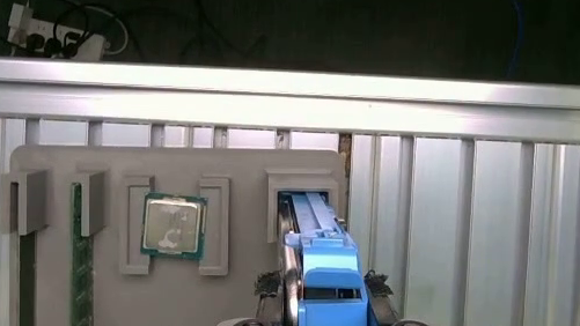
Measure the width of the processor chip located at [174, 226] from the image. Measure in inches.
1.4
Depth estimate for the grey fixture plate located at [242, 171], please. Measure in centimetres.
28.2
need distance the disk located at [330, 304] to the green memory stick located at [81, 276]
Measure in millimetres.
191
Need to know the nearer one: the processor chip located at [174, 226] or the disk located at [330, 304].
disk
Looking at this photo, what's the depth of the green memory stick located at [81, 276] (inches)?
10.4
